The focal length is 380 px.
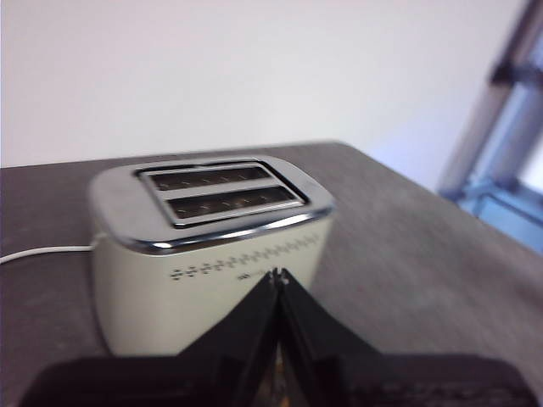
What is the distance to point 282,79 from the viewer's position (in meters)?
0.97

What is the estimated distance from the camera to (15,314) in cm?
44.1

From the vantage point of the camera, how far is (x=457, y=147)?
1684 millimetres

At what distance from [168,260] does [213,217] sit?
60mm

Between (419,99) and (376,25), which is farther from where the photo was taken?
(419,99)

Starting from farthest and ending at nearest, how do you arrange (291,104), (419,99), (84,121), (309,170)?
(419,99)
(291,104)
(309,170)
(84,121)

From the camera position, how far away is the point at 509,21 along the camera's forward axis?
140.9 cm

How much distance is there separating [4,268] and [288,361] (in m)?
0.53

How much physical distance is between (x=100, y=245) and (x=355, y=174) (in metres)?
0.76

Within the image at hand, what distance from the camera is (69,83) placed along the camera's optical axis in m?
0.70

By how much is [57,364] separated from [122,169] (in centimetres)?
21.3

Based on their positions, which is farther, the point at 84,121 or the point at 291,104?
the point at 291,104

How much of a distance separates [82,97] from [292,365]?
0.77 m

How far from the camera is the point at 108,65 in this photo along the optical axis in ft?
2.37

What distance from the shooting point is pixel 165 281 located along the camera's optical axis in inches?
13.09

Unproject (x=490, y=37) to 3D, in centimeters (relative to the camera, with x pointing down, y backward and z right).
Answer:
(-60.0, -139.3, 76.6)

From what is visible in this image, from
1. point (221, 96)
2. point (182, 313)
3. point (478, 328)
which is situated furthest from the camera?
point (221, 96)

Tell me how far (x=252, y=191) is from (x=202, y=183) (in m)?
0.07

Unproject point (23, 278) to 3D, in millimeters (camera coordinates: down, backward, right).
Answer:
(94, -487, -320)

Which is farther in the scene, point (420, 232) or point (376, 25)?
point (376, 25)

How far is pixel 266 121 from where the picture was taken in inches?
39.96

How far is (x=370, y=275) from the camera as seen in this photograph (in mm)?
639

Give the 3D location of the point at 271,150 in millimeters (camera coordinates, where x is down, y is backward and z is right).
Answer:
(-145, -1040, -19)
